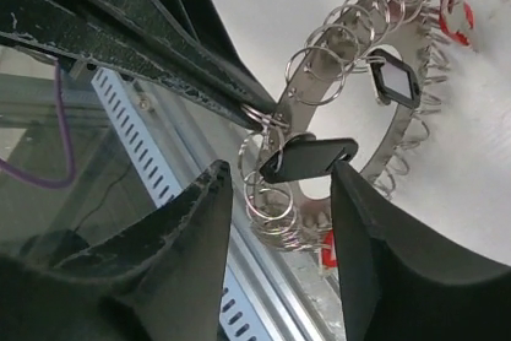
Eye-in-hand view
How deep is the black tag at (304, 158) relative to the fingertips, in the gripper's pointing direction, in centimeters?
2.2 centimeters ahead.

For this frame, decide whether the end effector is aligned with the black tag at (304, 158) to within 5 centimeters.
Yes

